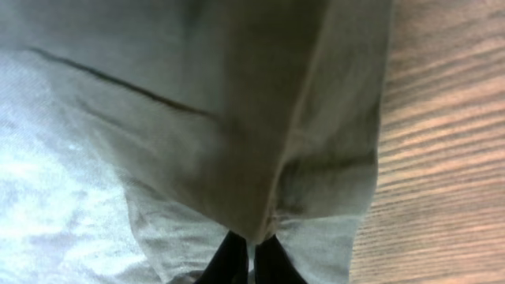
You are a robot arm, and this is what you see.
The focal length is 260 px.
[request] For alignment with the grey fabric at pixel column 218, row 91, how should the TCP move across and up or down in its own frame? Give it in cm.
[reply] left by 0.9 centimetres / up by 5.4 centimetres
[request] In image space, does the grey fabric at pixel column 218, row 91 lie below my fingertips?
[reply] no
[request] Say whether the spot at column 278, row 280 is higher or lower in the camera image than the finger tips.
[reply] lower
